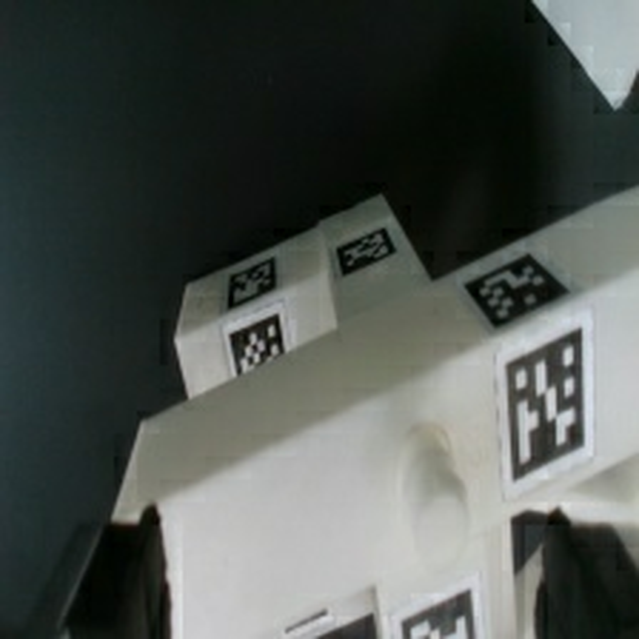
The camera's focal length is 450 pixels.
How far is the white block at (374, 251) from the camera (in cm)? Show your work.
Actual size: about 2.8 cm
Endpoints: (334, 269), (407, 238)
Apparent size = sqrt((407 - 334)^2 + (269 - 238)^2) = 79 px
Depth = focal length * actual size / apparent size = 450 * 2.8 / 79 = 15.9 cm
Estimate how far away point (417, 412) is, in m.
0.112
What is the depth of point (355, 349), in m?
0.125
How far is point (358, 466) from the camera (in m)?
0.112
